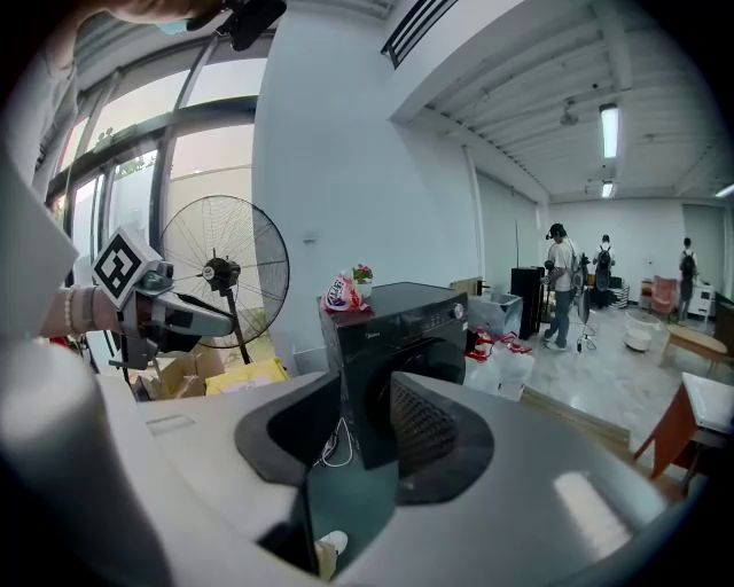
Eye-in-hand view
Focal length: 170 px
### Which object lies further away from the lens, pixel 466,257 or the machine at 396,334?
pixel 466,257

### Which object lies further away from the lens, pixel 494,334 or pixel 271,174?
pixel 494,334

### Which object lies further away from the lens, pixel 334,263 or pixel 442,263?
pixel 442,263

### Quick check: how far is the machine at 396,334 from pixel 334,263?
806mm

